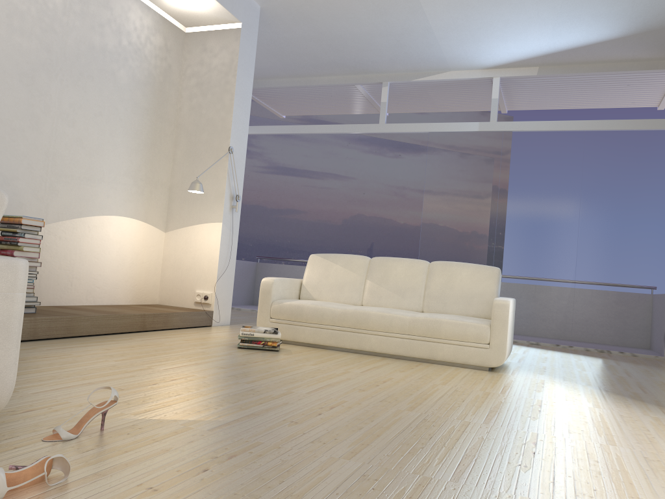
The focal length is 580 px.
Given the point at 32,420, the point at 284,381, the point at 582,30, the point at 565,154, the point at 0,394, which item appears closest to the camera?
the point at 0,394

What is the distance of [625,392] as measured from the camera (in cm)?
396

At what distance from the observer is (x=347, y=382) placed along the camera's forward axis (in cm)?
342

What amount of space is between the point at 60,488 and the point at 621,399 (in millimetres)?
3353

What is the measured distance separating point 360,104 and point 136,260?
16.6ft

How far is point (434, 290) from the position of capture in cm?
519

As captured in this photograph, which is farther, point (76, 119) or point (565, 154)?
point (565, 154)

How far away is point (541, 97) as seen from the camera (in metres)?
8.41

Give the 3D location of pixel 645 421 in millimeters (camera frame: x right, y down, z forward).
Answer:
(1653, 906, 3039)

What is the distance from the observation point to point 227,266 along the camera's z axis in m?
6.13

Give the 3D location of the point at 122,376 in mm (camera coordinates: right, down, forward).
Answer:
(-1097, 663, 3008)

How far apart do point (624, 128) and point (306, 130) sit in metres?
4.29

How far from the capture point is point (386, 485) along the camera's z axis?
5.69ft

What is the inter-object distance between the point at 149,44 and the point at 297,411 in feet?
15.2

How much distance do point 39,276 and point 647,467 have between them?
4.51m

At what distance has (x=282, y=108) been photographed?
1013 cm

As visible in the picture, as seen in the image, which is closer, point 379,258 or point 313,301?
point 313,301

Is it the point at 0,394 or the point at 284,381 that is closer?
the point at 0,394

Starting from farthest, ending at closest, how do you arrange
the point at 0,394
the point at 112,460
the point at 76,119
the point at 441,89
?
1. the point at 441,89
2. the point at 76,119
3. the point at 0,394
4. the point at 112,460

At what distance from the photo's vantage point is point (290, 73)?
8.53 metres

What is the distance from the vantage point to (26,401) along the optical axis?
7.64ft

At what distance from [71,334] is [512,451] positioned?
3305 mm

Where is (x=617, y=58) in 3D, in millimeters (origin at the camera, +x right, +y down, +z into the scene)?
(3472, -2332, 7021)
